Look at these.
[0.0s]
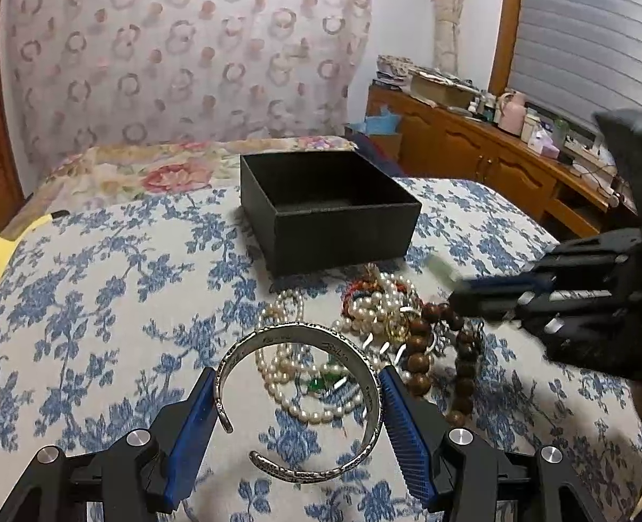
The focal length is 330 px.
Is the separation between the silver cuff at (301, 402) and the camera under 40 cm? yes
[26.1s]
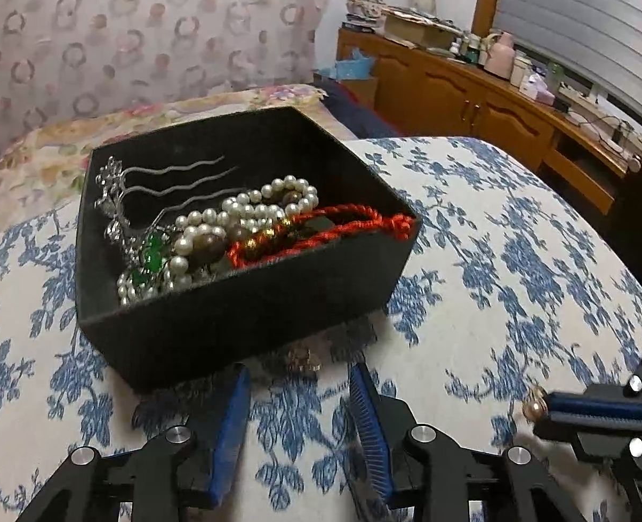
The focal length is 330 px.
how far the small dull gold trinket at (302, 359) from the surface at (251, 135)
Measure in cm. 14 cm
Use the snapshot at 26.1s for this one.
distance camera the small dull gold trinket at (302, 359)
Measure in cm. 14 cm
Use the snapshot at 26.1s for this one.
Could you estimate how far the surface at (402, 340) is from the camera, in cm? 15 cm
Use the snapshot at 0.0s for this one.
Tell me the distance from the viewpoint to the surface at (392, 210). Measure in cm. 26 cm
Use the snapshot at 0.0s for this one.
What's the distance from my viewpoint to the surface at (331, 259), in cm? 26 cm
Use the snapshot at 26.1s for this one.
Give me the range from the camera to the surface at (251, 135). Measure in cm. 19 cm
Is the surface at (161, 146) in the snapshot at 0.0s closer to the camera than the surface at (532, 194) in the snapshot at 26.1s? no
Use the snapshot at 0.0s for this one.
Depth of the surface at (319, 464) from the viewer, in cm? 14 cm
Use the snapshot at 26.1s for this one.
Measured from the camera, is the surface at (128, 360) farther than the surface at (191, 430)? yes
